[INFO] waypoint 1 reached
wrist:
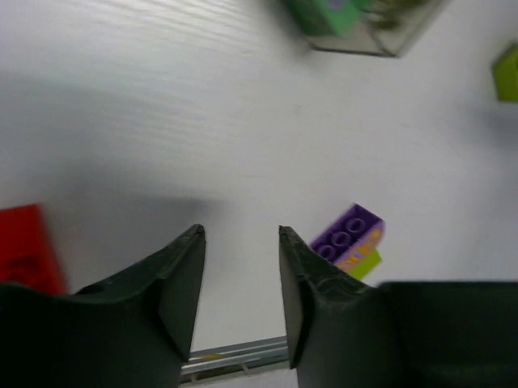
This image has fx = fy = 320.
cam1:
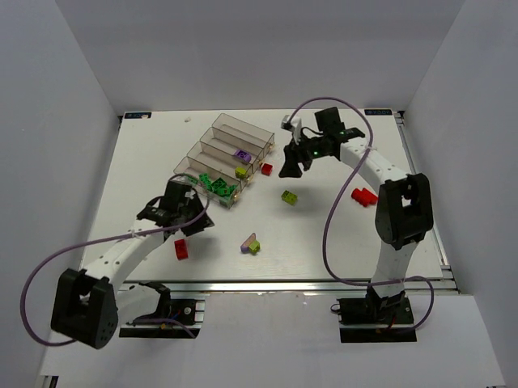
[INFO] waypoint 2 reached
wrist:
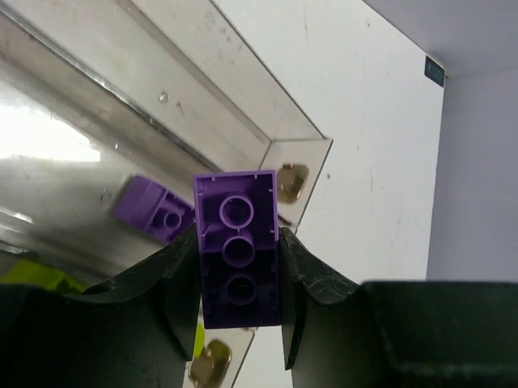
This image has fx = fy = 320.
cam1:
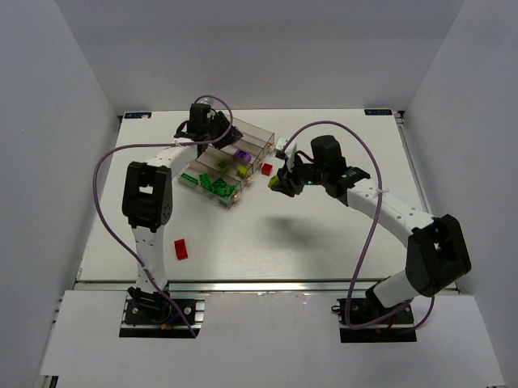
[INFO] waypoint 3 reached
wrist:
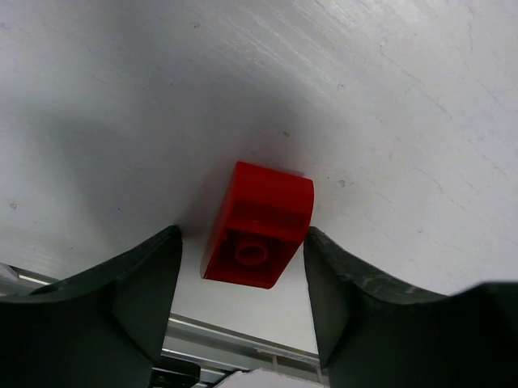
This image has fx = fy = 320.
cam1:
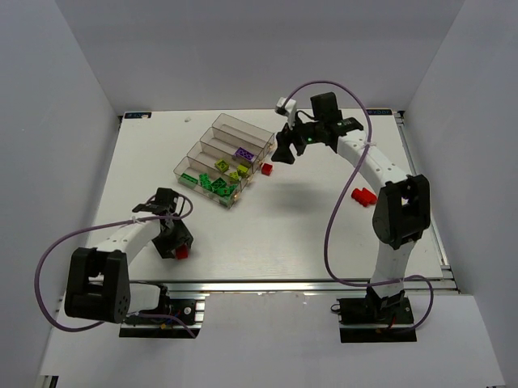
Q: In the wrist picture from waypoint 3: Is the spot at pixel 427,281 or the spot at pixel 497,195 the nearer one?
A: The spot at pixel 497,195
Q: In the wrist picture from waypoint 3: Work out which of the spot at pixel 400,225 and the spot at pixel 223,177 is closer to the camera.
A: The spot at pixel 223,177
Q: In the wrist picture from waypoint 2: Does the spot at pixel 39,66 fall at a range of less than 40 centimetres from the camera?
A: Yes
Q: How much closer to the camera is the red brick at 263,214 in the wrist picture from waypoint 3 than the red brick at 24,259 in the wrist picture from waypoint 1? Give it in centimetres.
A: 3.7 centimetres
